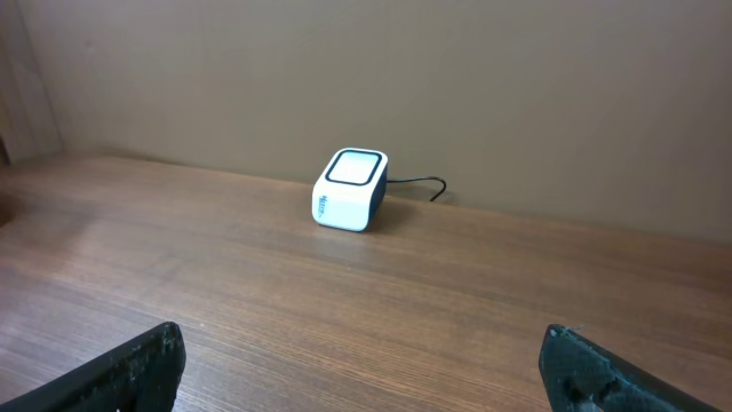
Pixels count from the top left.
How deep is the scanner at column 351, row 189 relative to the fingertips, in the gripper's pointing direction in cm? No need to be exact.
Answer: ~42 cm
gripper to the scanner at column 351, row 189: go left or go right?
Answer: Left
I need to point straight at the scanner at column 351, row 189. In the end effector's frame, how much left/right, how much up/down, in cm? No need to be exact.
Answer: Left 2 cm, down 13 cm
